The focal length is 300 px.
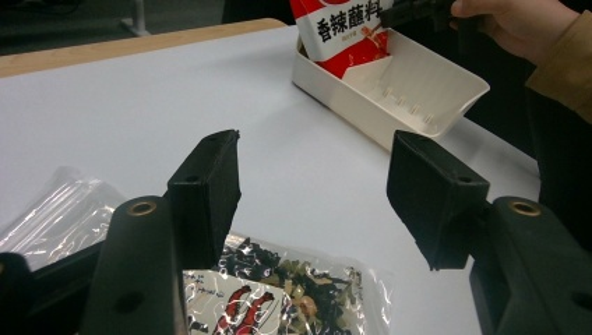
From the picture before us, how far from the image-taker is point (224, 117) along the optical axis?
1.142 feet

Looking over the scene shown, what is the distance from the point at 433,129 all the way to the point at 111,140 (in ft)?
1.34

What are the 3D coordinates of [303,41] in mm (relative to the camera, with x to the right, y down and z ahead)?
(9, -159, 380)

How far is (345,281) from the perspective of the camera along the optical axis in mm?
230

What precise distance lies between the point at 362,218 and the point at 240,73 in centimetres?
26.8

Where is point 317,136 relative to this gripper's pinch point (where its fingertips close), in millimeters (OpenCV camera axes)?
(22, -34, 264)

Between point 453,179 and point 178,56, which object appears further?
point 178,56

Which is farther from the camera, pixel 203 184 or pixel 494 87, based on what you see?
pixel 494 87

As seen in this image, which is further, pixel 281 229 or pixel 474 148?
pixel 474 148

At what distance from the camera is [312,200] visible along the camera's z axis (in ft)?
0.97

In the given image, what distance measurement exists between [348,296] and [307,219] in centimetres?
7.7

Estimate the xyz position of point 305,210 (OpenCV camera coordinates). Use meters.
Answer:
(0.008, 0.040, 0.284)

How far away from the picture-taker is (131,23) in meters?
1.69

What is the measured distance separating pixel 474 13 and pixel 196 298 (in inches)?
15.33

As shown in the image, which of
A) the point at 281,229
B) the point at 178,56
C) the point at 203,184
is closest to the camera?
the point at 203,184

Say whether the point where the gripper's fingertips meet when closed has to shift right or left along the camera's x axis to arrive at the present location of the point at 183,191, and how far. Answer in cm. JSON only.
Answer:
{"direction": "left", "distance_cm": 3.3}

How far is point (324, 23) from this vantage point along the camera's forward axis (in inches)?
14.68

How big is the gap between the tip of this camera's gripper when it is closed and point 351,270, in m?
0.16

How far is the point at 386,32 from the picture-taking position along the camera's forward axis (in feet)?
1.45

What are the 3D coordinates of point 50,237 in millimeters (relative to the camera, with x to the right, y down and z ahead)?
(-161, 46, 198)

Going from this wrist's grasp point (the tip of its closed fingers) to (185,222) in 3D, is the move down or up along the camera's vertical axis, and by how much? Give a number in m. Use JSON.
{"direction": "down", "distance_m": 0.019}

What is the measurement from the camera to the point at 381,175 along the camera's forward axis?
1.153ft

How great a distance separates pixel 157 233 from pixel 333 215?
234mm

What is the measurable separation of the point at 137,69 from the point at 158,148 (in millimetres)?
146

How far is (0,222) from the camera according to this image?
204mm

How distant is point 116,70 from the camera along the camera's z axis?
35.7cm

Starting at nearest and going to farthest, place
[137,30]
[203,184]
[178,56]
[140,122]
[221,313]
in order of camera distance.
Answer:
[203,184]
[221,313]
[140,122]
[178,56]
[137,30]
